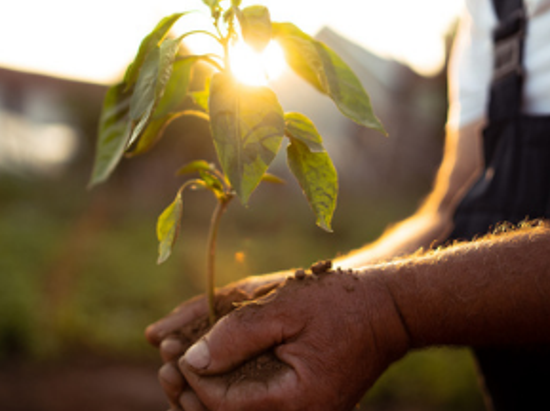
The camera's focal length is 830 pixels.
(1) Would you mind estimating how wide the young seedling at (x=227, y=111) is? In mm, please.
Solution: 196 millimeters
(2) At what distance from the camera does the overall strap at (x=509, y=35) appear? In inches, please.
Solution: 31.2 inches
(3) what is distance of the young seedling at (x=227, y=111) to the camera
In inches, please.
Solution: 22.6 inches
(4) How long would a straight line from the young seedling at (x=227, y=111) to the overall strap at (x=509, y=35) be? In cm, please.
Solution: 35.2 centimeters
